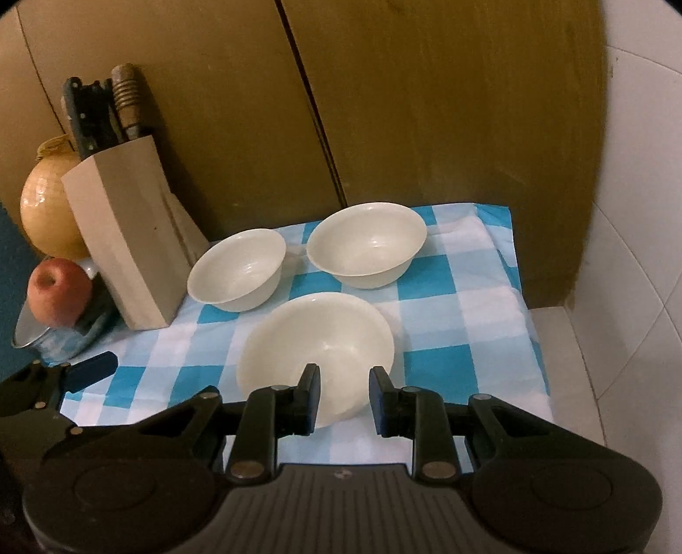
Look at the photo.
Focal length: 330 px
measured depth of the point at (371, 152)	14 in
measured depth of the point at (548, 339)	20 in
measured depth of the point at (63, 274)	10 in
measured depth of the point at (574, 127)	12 in
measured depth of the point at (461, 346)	10 in
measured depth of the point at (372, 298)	12 in
